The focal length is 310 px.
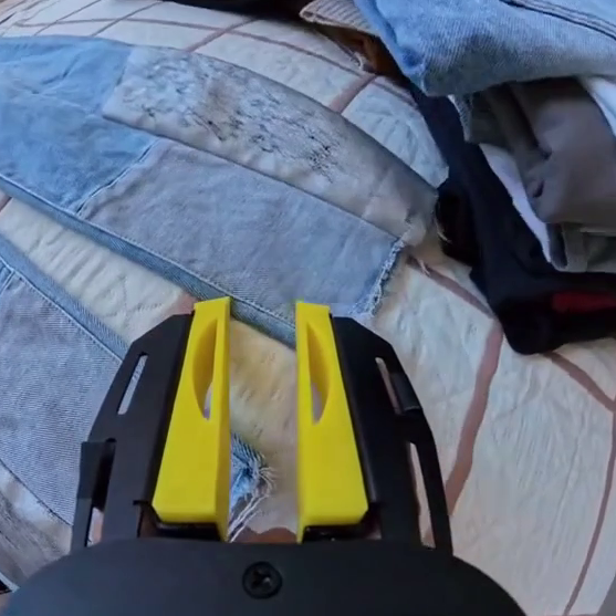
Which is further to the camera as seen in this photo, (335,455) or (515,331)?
(515,331)

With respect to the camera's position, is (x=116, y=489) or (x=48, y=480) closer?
(x=116, y=489)

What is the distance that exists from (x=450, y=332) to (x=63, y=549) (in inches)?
9.92

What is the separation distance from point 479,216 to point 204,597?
23.4 centimetres

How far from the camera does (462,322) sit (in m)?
0.191

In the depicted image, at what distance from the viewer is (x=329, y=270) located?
0.594 feet

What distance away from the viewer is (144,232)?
0.167 metres

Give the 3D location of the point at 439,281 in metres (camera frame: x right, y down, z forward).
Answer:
(0.088, -0.019, 0.201)

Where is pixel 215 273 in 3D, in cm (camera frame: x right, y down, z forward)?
(-5.1, -2.0, 16.6)

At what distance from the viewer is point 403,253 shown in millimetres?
202

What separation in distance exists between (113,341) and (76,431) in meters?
0.051

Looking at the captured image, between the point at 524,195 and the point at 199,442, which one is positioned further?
the point at 524,195

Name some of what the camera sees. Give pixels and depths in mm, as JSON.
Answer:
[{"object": "checked bedspread", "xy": [535, 450], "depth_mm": 166}, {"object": "jeans", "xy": [69, 139], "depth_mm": 175}]

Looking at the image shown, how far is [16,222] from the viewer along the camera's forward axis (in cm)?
15.1

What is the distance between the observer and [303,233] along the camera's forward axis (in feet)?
0.611

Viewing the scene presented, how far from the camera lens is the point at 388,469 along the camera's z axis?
6.6 cm

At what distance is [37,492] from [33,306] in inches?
4.06

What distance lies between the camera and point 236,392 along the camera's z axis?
14.3 centimetres
